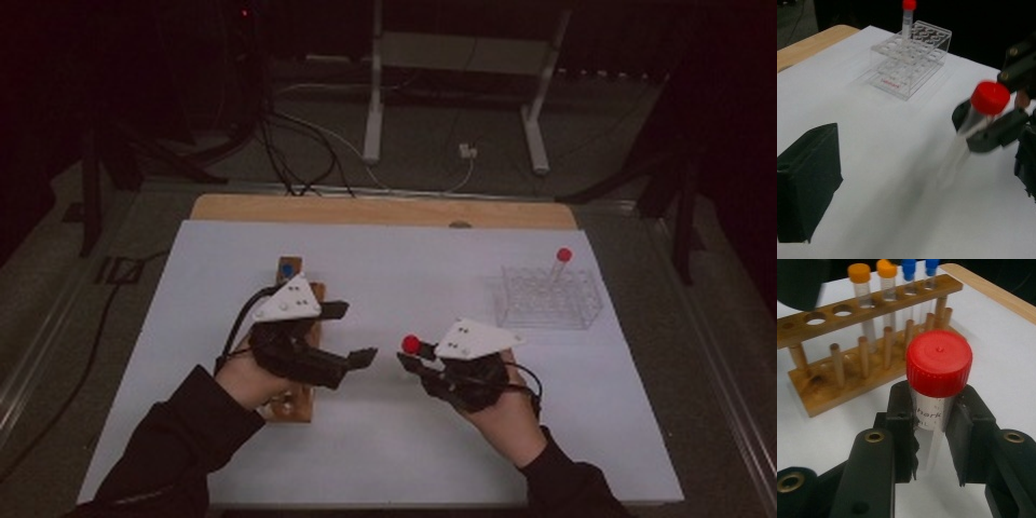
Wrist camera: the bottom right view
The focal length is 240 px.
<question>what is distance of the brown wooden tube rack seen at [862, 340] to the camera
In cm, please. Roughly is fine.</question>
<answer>It's 24 centimeters away.</answer>
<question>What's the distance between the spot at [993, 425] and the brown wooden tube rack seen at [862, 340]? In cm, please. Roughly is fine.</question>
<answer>Roughly 19 centimeters in a straight line.</answer>
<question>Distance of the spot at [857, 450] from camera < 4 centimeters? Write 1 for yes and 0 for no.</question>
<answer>0</answer>
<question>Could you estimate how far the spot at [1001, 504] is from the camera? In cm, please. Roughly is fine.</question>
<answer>Its depth is about 7 centimeters.</answer>
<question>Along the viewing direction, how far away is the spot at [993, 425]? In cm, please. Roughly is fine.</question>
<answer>Depth: 7 centimeters.</answer>
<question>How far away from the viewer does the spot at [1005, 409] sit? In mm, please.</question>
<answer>The camera is 283 millimeters from the spot at [1005, 409].</answer>
